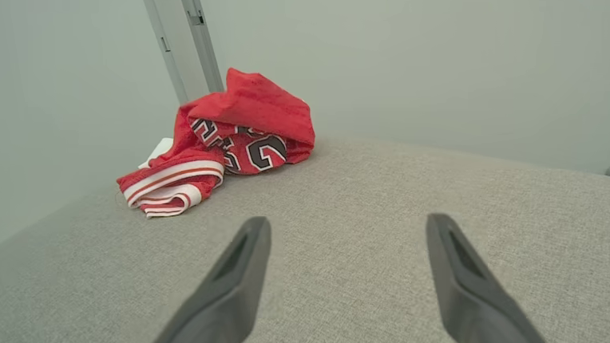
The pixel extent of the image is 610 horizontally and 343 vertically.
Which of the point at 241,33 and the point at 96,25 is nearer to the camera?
the point at 96,25

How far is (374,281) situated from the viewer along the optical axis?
27.1cm

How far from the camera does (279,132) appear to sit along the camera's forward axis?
437mm

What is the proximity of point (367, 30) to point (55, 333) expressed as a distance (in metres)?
0.678

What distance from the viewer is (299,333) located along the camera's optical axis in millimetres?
248

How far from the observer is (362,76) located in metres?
0.809

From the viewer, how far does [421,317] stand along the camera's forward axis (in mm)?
238

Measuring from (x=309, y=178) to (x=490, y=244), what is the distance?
20.1 centimetres

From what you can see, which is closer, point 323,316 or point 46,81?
point 323,316

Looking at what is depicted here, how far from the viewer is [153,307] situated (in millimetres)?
302

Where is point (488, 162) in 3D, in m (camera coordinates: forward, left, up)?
(0.417, -0.201, 0.010)

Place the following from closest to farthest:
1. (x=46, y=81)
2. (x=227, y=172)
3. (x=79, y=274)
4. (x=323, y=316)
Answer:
(x=323, y=316) < (x=79, y=274) < (x=227, y=172) < (x=46, y=81)

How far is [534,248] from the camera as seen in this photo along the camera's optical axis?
0.270m

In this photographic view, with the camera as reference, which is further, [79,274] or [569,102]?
[569,102]

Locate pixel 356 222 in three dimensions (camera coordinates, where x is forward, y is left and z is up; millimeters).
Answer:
(338, -45, -45)

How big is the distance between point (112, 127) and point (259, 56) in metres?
0.373

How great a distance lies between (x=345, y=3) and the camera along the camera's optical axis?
30.00 inches

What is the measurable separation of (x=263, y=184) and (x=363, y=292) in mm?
200

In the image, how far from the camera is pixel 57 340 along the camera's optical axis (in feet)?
0.983

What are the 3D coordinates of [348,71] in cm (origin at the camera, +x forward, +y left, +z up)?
(82.4, -9.2, 20.8)

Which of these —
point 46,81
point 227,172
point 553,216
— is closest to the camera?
point 553,216

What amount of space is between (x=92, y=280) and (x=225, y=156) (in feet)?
0.582

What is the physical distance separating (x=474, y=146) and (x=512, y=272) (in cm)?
51.2
